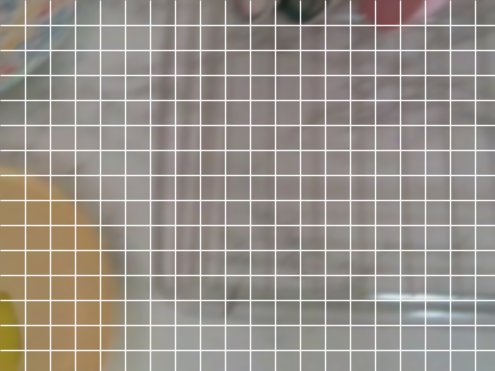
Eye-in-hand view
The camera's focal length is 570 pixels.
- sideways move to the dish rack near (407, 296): Right 94 mm.
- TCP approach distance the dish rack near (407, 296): 220 mm.
